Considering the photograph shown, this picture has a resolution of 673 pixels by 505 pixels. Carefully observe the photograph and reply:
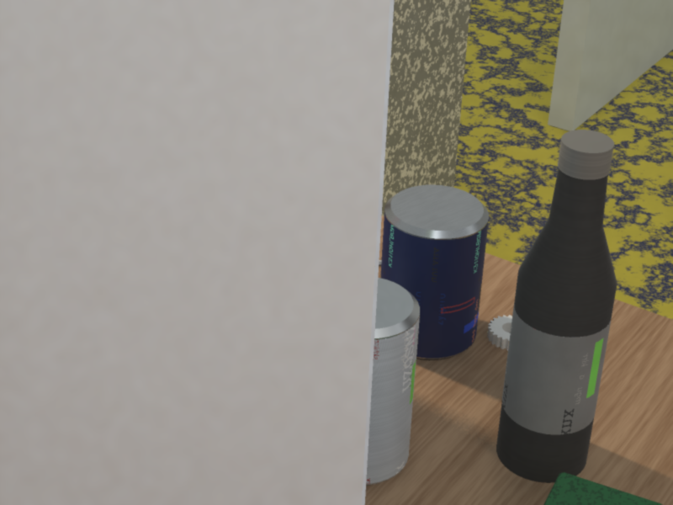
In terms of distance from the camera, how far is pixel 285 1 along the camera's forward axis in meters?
0.482

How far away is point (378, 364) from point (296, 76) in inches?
12.23

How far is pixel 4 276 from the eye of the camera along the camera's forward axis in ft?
1.705

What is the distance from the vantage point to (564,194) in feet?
2.460

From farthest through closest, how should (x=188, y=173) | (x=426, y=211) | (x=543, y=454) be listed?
1. (x=426, y=211)
2. (x=543, y=454)
3. (x=188, y=173)

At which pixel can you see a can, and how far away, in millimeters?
(437,263), 899 millimeters

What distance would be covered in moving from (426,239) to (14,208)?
1.408 feet

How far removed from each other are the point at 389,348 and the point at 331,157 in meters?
0.271

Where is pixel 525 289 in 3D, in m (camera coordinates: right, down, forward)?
(0.114, 0.022, 0.781)

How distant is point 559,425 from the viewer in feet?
2.668

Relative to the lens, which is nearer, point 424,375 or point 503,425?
point 503,425

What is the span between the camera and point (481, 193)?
106.77 inches

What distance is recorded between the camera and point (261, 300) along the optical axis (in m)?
0.550

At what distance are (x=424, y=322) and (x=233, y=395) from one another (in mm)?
369

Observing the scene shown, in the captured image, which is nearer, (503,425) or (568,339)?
(568,339)

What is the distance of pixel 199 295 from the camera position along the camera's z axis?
543 mm

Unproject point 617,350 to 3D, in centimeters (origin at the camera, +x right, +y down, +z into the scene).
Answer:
(20.9, 7.3, 96.6)

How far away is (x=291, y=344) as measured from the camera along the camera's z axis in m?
0.565
